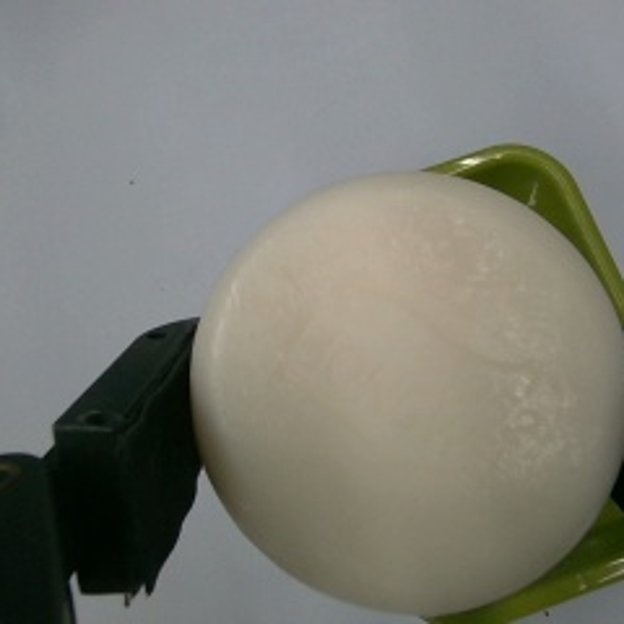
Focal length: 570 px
What would you say the width of the round white soap bar at column 412, row 375 is?
[1] 35.7 centimeters
[2] 19.6 centimeters
[3] 5.9 centimeters
[4] 10.7 centimeters
[3]
Distance of the green soap dish at column 513, row 170 from the lens?
[1] 36.7 centimeters
[2] 8.8 centimeters
[3] 18.0 centimeters
[3]
Distance between the green soap dish at column 513, row 170 and the round white soap bar at column 412, row 375 please
[1] 9.0 centimeters
[2] 12.8 centimeters
[2]
What's the depth to the round white soap bar at column 412, row 375?
[1] 10.3 centimeters
[2] 7.2 centimeters
[2]
